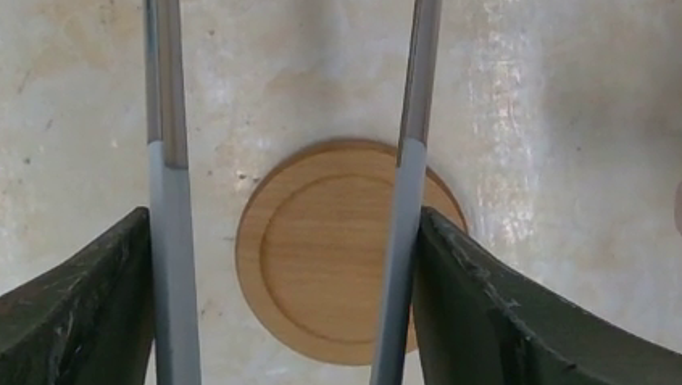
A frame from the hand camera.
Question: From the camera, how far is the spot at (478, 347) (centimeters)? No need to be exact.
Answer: The camera is 10 cm from the spot at (478, 347).

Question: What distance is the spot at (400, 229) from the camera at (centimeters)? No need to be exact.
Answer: Approximately 14 cm.

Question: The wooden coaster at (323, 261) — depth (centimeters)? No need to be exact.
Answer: Somewhere near 27 cm.

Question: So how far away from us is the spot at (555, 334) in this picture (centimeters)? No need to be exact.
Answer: About 9 cm from the camera.

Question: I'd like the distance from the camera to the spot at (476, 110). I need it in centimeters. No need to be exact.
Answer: Looks like 26 cm.

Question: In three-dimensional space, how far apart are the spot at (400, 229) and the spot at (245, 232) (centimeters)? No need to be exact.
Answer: Approximately 14 cm.

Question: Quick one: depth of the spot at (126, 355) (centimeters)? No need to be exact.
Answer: About 11 cm from the camera.

